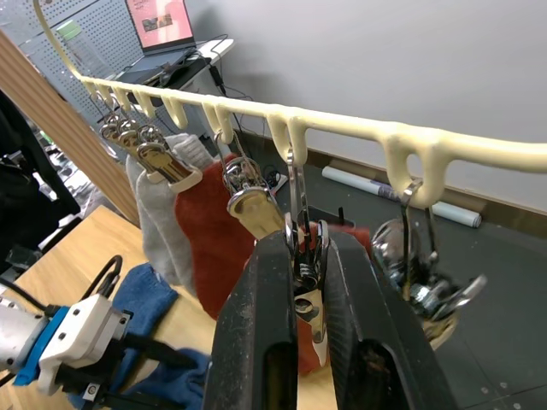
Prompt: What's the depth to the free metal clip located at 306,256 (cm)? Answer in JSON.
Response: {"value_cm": 9.3}

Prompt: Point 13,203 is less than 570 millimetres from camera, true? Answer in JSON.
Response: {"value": false}

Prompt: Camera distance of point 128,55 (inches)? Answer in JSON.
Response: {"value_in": 57.5}

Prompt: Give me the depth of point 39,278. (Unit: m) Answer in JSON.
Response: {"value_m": 0.518}

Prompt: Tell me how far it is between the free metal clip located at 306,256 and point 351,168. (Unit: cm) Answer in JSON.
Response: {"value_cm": 133.0}

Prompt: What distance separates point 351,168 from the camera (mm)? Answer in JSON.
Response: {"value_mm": 1377}

